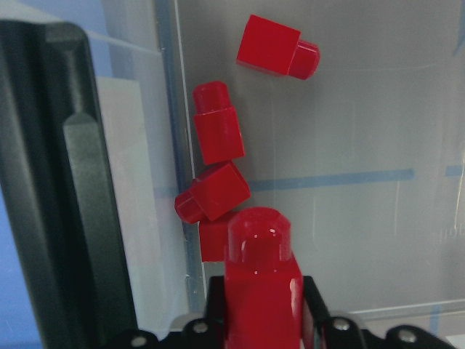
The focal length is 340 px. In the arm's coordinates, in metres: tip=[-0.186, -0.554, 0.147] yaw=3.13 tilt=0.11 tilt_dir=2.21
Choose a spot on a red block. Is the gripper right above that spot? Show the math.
Red block: at (258, 283)
Spot straight below the gripper: (260, 296)
Offset right in the image ≈ -0.003 m
Offset up in the image ≈ 0.019 m
Image right, in the arm's axes = (cos(yaw), sin(yaw)) = (cos(3.13), sin(3.13)) = (-1.000, 0.012)
Image up, in the arm's axes = (-sin(yaw), cos(yaw)) = (-0.012, -1.000)
Move = offset right × image right + offset up × image up = -0.003 × (-1.000, 0.012) + 0.019 × (-0.012, -1.000) = (0.003, -0.019) m
New position = tip + move = (-0.186, -0.554) + (0.003, -0.019) = (-0.183, -0.573) m
Length of the move = √(0.003² + (-0.019)²) = 0.019 m
Lined up (within 0.02 m)? 0.019 < 0.02, so yes
